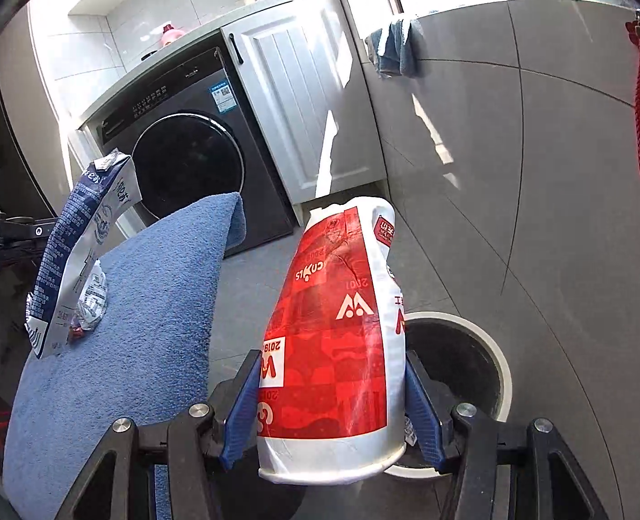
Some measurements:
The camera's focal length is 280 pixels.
From the lens, the surface at (445,234) is about 64.7 cm away.
The depth of the surface at (200,323) is 26.7 cm.
Between the surface at (435,73) and the surface at (266,296), the one closer to the camera is the surface at (435,73).
Out of the surface at (304,402) and the surface at (251,238), closest to the camera is the surface at (304,402).
The distance from the surface at (157,251) to the surface at (200,323) is 19.9 cm.
